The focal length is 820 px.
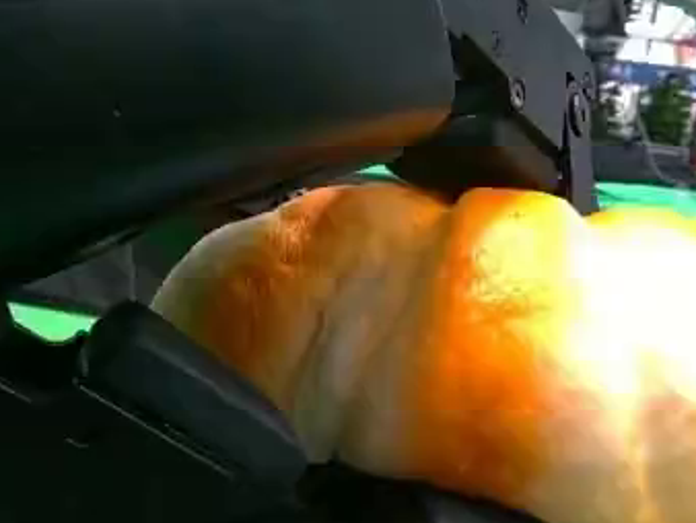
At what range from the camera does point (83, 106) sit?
0.07m

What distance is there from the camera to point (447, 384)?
99 millimetres

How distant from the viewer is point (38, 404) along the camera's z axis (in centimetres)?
7.9

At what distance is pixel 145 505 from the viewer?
0.08 metres

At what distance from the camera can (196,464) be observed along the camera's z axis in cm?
8.3

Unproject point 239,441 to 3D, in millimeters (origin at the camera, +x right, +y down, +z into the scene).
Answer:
(-11, 19, 86)

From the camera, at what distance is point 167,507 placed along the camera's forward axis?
8.3 centimetres

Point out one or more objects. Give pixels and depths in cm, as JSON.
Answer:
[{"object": "bread", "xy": [522, 367], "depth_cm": 9.9}]

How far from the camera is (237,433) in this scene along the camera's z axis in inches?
3.38

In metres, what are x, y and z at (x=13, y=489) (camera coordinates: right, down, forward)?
(-0.031, 0.022, 0.080)

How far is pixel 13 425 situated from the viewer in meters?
0.08

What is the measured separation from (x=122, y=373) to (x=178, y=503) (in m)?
0.01

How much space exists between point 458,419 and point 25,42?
0.202ft
